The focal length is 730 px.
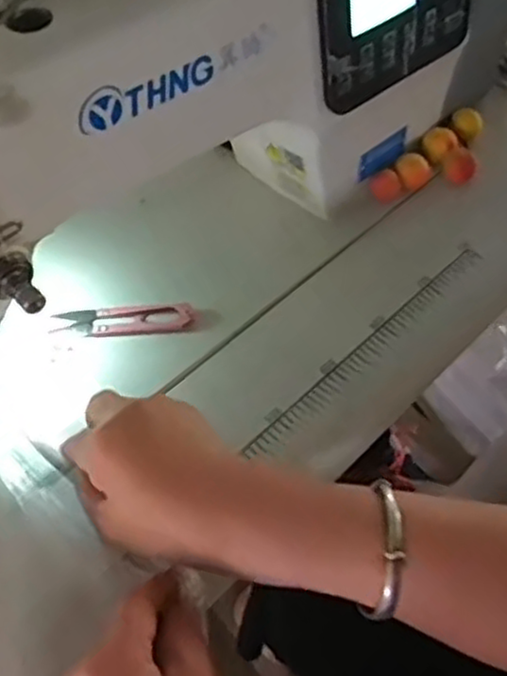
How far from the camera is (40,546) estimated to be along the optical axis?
422 millimetres

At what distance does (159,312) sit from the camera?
0.517 metres

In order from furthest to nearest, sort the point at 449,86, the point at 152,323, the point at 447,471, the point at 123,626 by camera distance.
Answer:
the point at 447,471, the point at 449,86, the point at 152,323, the point at 123,626

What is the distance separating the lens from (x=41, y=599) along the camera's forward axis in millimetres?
404

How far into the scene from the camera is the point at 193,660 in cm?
35.2

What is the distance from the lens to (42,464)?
1.517 ft

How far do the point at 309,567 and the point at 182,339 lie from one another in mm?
193

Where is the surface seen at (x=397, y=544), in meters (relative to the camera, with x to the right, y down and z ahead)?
(0.072, 0.100, 0.371)

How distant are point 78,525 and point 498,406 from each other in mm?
804

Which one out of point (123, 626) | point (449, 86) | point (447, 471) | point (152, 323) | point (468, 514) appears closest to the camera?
point (123, 626)

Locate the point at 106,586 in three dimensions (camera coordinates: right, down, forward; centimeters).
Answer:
(-7.8, 13.2, 41.9)

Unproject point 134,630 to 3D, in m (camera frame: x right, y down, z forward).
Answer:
(-0.052, 0.128, 0.349)

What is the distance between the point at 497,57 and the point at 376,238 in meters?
0.209

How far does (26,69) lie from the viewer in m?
0.342

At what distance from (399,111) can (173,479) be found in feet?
1.175

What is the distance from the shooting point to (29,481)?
0.453 metres

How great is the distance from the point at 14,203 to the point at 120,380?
0.543ft

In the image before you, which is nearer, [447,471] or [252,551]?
[252,551]

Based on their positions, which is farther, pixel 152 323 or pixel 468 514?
pixel 152 323

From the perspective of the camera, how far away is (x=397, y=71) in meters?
0.478

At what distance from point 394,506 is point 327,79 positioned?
0.257m

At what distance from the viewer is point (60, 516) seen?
0.436 m
